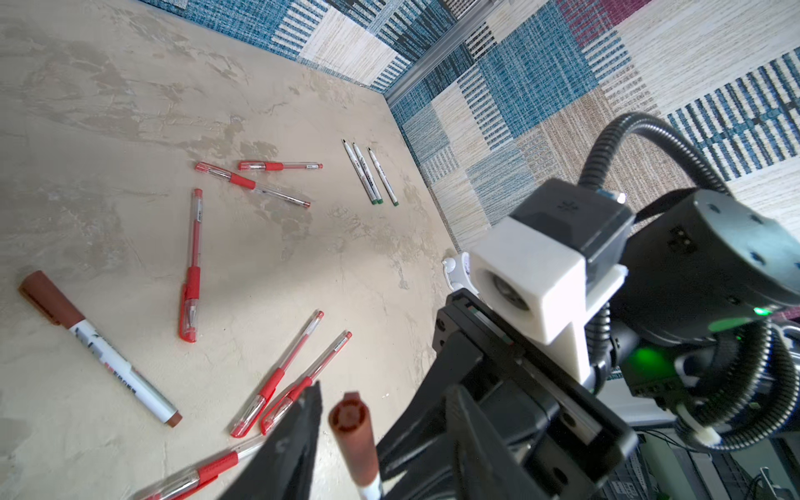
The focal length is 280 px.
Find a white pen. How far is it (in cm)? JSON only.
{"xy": [379, 169], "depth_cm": 62.5}
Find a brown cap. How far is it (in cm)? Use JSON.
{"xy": [68, 315], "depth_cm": 20.0}
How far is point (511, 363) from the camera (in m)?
0.134
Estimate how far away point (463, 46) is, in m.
0.712
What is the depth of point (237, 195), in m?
0.345
